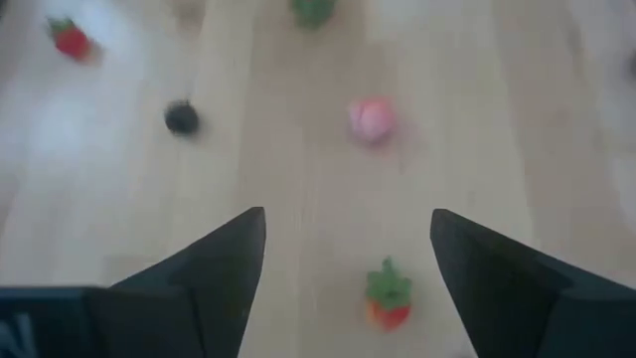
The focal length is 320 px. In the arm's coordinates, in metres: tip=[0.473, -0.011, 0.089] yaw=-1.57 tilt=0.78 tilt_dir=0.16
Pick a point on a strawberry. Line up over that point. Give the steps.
Strawberry: pixel (388, 284)
Spot straight below the gripper: (358, 271)
Offset right in the picture ≈ 0.017 m
Offset up in the picture ≈ -0.008 m
Picture right, in the arm's axes = (cos(yaw), sin(yaw)) = (cos(-1.57), sin(-1.57)) = (0.001, -1.000)
Picture up, in the arm's axes = (-sin(yaw), cos(yaw)) = (1.000, 0.001)
Move = offset right × picture right + offset up × picture up = 0.017 × (0.001, -1.000) + (-0.008) × (1.000, 0.001) = (-0.008, -0.017) m
Target = tip + move = (0.473, -0.011) + (-0.008, -0.017) = (0.465, -0.028) m
Distance to move = √((-0.008)² + (-0.017)²) = 0.019 m
Lined up before the move (within 0.02 m)? 0.019 < 0.02, so yes
